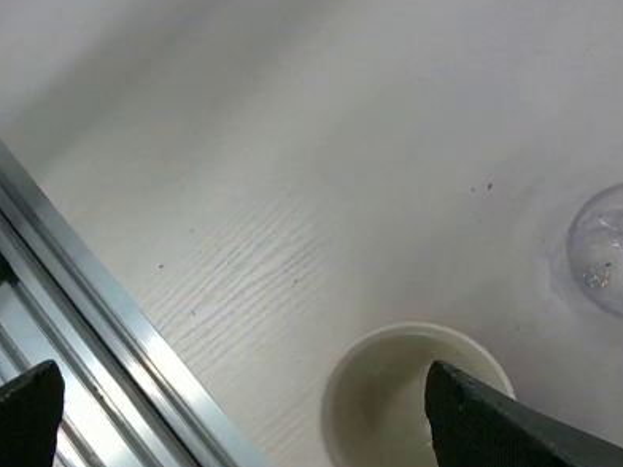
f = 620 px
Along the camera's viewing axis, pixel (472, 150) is 378mm out.
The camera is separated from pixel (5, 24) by 439mm.
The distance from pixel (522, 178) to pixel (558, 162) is 22mm.
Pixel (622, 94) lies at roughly 374mm from the camera.
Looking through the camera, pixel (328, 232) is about 378mm away.
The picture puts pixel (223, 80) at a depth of 408mm.
